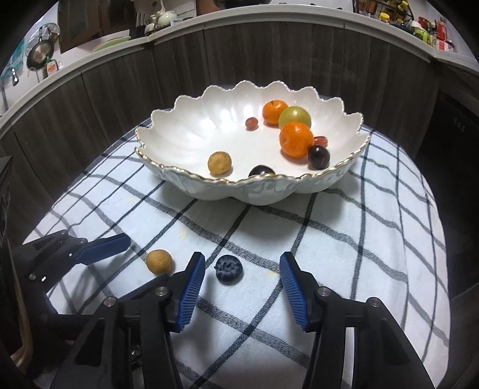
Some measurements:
Question: Does the dark blueberry measure wider than 0.01 m?
Answer: yep

Question: The dark blueberry near (229, 269) needs to end up where the bowl near (266, 189) is; how far left/right, up/down and forward/back should it go by the camera's axes?
Answer: right 0.026 m / up 0.057 m / back 0.010 m

